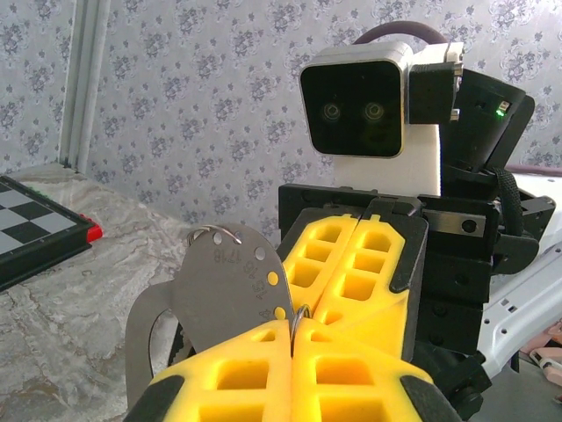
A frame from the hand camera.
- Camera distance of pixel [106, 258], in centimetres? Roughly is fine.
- Along the camera's viewing axis, pixel [106, 258] is 52 cm out.
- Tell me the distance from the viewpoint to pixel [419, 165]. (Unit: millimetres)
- Along the camera's viewing axis, pixel [419, 165] is 155 mm out.
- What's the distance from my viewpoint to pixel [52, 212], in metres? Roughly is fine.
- From where the picture was taken, pixel [52, 212] is about 0.51 m away.
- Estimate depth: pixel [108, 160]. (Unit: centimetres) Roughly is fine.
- Measured from the camera, pixel [108, 160] is 78 cm away.
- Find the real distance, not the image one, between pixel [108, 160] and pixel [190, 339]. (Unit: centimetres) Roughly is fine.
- Straight-line distance, pixel [108, 160] to pixel [190, 339]: 78 cm.
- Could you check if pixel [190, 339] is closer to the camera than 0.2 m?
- yes
